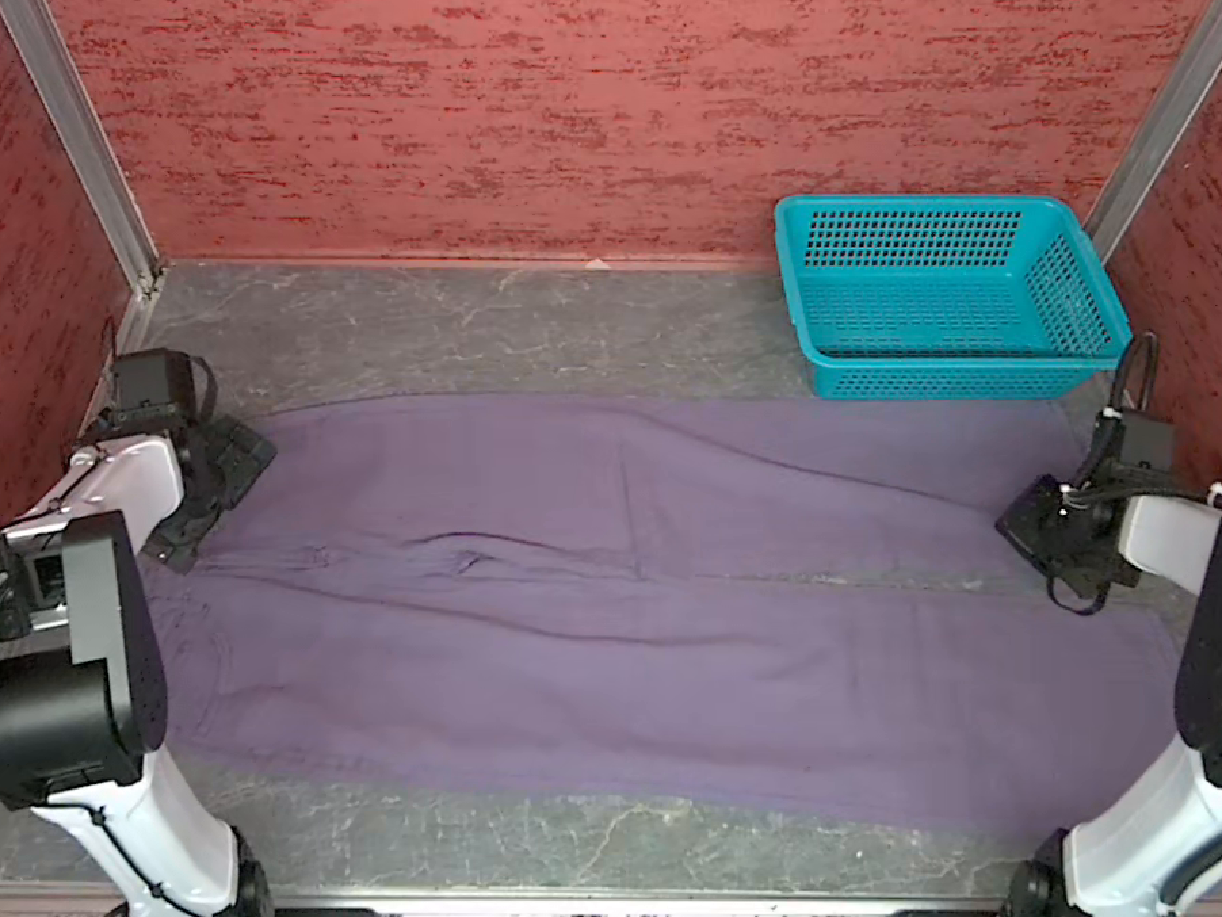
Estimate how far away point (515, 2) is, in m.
0.983
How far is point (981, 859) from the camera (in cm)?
81.1
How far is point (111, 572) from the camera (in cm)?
50.0
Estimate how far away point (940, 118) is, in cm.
110.0
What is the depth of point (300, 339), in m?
1.168
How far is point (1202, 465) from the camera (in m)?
1.047
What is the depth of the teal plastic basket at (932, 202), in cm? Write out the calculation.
Physical span ≈ 37.2 cm
Endpoints: (776, 201), (1087, 203)
Apparent span = √((1087 - 776)² + (203 - 201)²) = 311 px
Focal length ≈ 980 px
Depth = focal length · physical span / apparent span = 980 · 37.2 / 311 = 117.2 cm
